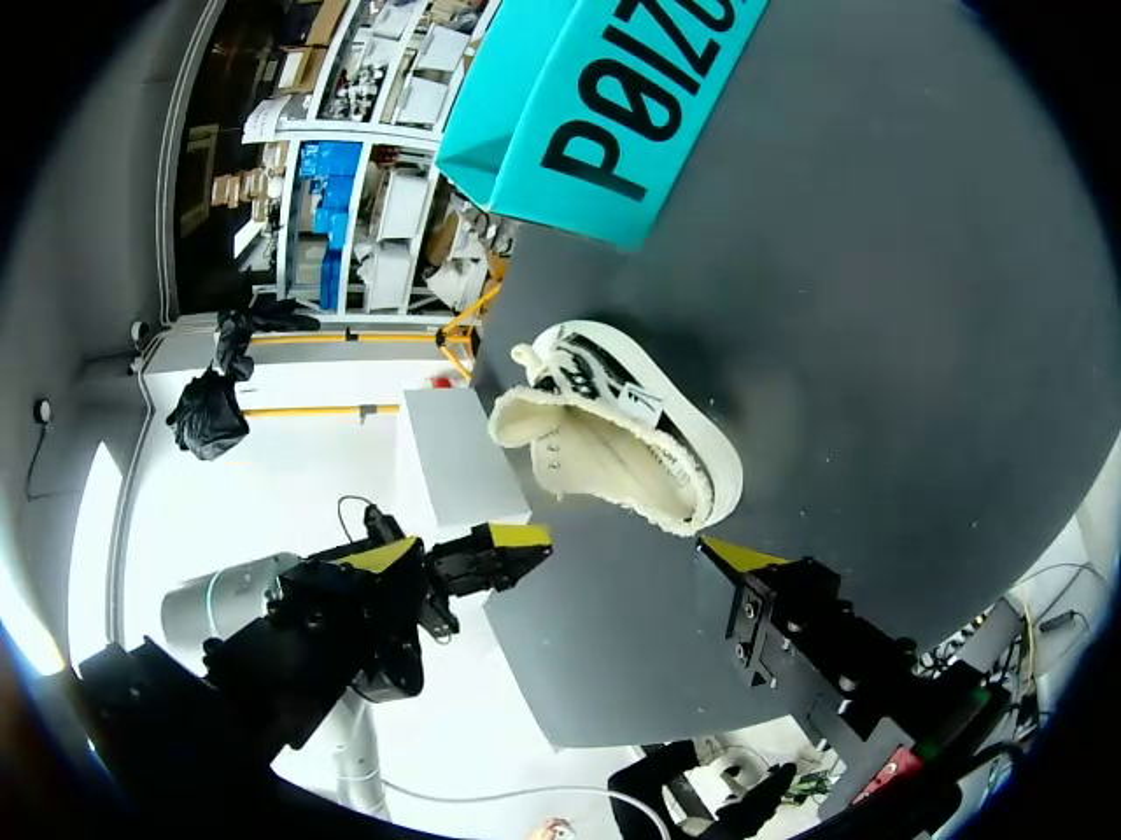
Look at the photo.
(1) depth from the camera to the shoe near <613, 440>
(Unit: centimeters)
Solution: 30
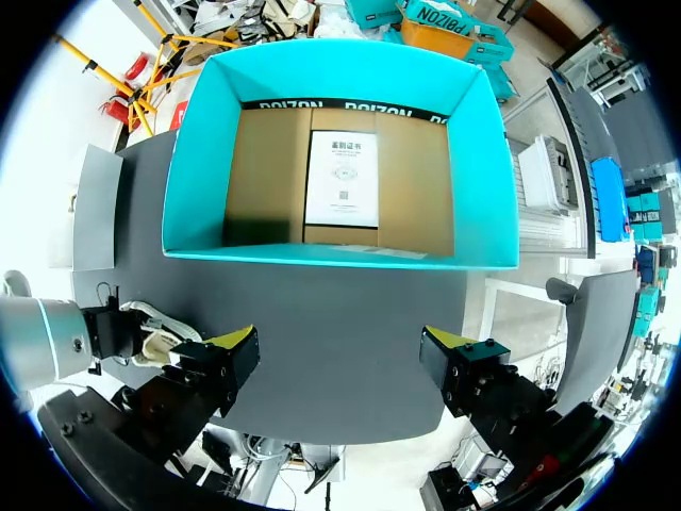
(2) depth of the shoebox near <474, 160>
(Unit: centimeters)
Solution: 27
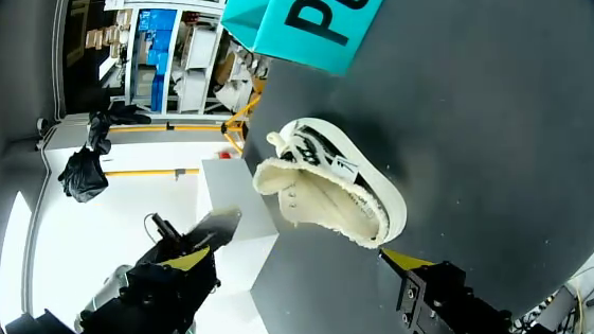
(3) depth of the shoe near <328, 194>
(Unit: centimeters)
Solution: 30
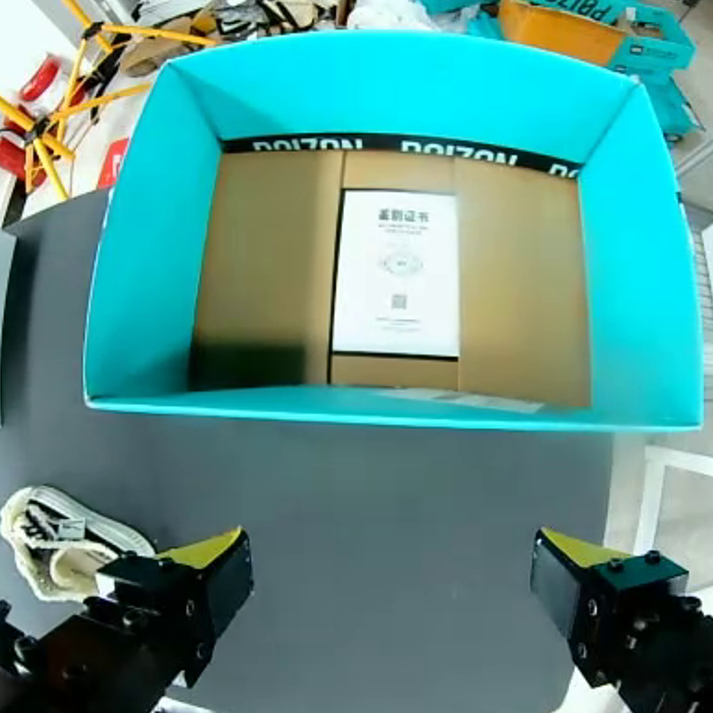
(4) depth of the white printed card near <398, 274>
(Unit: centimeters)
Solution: 35
